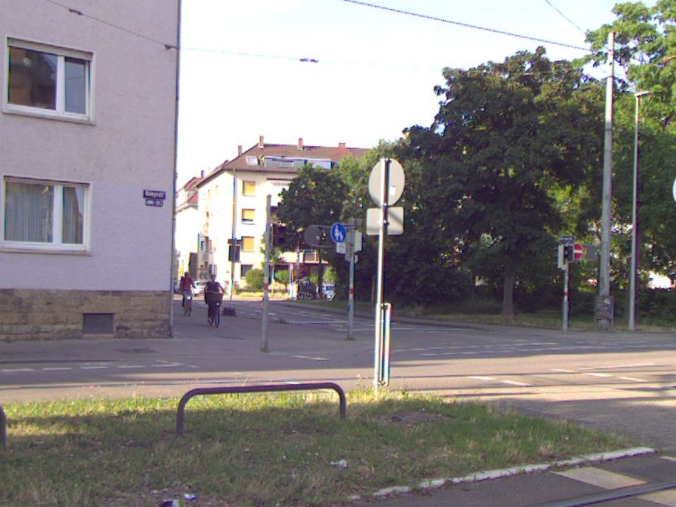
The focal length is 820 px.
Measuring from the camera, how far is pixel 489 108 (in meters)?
35.5

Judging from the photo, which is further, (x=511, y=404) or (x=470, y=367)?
(x=470, y=367)

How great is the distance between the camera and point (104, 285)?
1855 centimetres

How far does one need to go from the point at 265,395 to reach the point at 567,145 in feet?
105

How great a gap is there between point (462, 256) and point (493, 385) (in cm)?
3791

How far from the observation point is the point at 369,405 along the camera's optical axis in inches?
367

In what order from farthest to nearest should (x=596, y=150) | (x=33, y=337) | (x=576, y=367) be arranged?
(x=596, y=150) > (x=33, y=337) > (x=576, y=367)

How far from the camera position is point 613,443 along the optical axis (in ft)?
25.2

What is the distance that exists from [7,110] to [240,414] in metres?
12.1

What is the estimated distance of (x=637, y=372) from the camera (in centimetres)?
1484

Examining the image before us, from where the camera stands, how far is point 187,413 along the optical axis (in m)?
8.02

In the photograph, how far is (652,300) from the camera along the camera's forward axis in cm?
3738

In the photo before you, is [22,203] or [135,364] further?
[22,203]

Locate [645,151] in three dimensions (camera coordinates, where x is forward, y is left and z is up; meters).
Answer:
(33.55, -11.79, 3.77)

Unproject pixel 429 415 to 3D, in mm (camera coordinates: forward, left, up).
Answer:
(8587, -915, -1612)

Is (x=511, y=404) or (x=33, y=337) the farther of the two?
(x=33, y=337)

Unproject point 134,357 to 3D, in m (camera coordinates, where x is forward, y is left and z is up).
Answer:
(14.74, 3.73, -1.83)

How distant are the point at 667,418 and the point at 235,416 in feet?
16.1

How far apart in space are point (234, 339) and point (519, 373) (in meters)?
7.57

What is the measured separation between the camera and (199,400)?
8.61 meters

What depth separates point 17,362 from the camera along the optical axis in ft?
42.6

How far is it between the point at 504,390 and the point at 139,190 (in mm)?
11095

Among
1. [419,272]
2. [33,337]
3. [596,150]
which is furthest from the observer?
[419,272]
